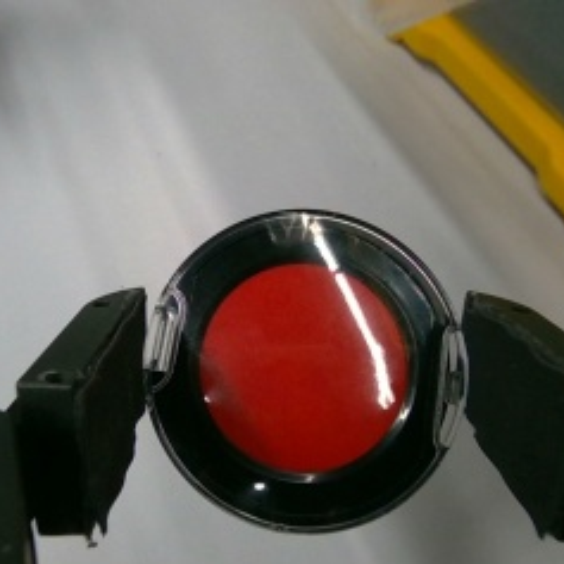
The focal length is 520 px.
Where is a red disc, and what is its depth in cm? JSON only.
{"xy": [303, 358], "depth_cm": 9.5}
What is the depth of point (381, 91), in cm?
25.4
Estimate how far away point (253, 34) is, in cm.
28.5
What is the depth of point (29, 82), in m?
0.292
